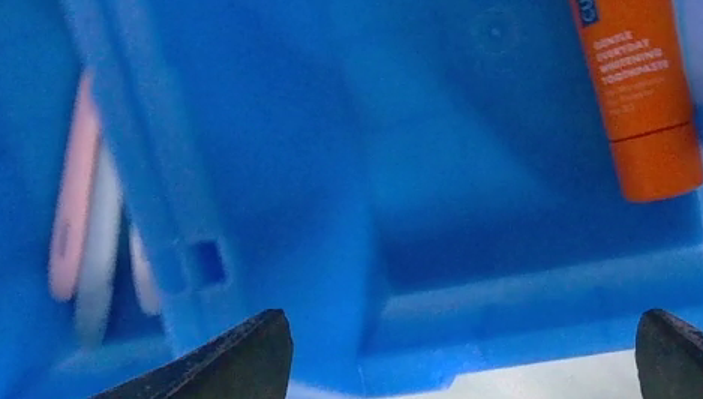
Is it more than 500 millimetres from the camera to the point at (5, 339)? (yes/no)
no

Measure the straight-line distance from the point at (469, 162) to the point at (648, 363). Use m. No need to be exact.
0.13 metres

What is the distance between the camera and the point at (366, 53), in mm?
251 millimetres

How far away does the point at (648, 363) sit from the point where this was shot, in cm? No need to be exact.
13 centimetres

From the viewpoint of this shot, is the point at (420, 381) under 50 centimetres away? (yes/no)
yes

